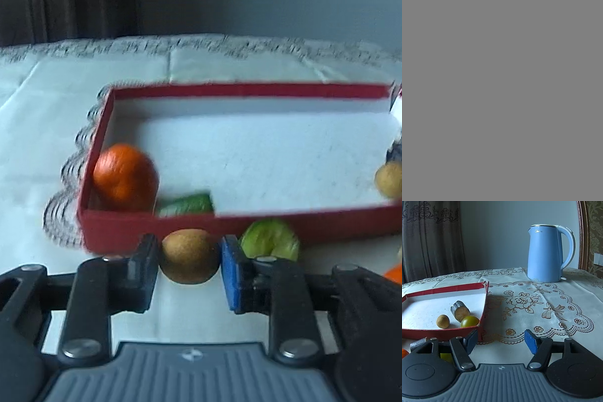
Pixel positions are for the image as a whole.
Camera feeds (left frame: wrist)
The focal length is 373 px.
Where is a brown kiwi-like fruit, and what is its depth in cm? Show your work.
Pixel: (190, 256)
Opposite edges: (190, 229), (190, 285)
Span in pixels = 285 - 229 = 56 px
Actual span ~ 2.1 cm
Depth = focal length * actual span / span in pixels = 373 * 2.1 / 56 = 14.0 cm
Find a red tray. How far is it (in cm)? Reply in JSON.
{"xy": [122, 230], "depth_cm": 20.2}
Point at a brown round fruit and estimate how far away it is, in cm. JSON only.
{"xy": [392, 179], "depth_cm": 25.0}
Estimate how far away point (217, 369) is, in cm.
5.6
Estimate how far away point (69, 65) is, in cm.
50.8
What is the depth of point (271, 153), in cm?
31.2
